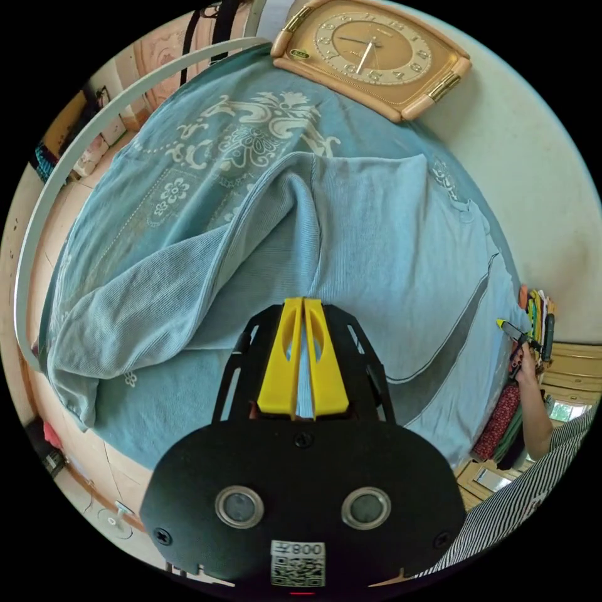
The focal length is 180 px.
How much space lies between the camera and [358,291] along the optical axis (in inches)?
10.20

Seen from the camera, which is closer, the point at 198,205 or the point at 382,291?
the point at 198,205

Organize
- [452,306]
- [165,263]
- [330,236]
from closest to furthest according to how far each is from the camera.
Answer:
[165,263] < [330,236] < [452,306]

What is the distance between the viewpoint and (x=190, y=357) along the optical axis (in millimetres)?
200

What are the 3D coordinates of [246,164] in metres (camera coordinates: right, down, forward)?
(-0.088, -0.215, 0.206)

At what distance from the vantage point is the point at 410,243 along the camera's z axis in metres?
0.282

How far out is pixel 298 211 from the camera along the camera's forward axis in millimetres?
215

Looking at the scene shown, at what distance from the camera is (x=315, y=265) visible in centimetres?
23.1

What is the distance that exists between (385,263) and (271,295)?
193mm

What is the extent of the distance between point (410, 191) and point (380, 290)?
0.237 m

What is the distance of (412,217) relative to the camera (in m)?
0.283

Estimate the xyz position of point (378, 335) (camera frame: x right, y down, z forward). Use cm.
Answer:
(12.2, 4.7, 27.3)

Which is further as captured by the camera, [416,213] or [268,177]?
[416,213]

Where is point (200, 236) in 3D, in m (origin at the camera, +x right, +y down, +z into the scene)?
(-0.125, -0.084, 0.180)

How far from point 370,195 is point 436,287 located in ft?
0.764

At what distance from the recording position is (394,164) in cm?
27.2

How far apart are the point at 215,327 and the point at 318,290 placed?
0.143 metres

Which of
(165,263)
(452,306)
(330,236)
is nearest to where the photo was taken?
(165,263)

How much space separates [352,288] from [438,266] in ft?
0.778

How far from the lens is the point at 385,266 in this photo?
0.271 m

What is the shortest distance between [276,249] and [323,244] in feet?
0.215

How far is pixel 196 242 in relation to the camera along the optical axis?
0.177m
